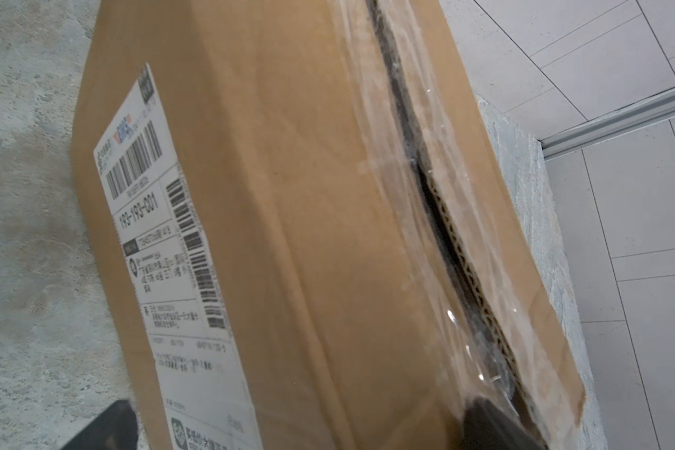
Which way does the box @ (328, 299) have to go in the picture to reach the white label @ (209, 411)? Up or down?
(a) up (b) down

(b)

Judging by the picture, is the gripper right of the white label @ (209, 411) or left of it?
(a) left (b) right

(b)

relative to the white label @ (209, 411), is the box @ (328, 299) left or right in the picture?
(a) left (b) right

(b)

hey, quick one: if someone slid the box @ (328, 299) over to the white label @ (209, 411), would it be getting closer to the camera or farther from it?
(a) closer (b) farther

(b)

